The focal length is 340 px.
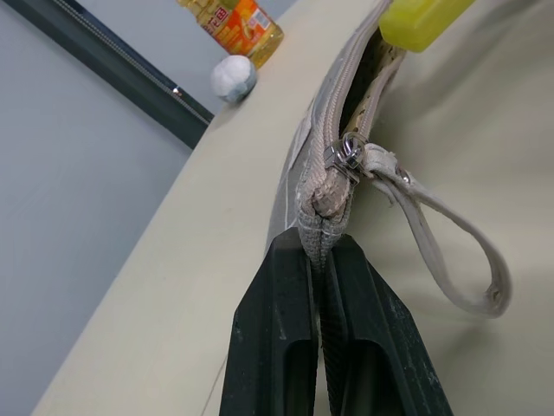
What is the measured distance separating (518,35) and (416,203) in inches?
5.85

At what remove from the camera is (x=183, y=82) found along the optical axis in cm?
87.4

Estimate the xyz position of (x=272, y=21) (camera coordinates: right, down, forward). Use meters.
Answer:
(-0.009, -0.332, 0.594)

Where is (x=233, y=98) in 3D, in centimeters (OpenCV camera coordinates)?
(-6.9, -17.8, 53.9)

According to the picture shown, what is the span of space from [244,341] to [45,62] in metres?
0.93

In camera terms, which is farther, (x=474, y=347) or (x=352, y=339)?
(x=474, y=347)

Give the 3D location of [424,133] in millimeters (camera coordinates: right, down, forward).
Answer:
(75, -40, 175)

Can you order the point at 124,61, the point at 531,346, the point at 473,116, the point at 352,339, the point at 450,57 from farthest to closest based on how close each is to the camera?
the point at 124,61, the point at 450,57, the point at 473,116, the point at 531,346, the point at 352,339

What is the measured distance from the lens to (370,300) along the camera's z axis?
66mm

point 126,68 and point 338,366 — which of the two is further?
point 126,68

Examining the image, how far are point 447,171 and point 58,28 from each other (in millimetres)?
887

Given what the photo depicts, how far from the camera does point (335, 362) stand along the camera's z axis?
68 mm

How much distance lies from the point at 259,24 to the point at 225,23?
0.185 feet

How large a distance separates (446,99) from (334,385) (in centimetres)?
16.4

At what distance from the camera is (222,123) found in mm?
571

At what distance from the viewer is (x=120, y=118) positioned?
83.8cm

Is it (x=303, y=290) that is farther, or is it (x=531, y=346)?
(x=531, y=346)

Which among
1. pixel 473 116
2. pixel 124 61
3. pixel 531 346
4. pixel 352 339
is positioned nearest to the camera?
pixel 352 339

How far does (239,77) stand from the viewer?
0.53 m

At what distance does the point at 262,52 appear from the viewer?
59.2cm

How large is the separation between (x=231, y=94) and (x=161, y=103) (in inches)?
15.81

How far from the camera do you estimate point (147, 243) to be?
1.612ft

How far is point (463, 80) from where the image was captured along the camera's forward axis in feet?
0.58
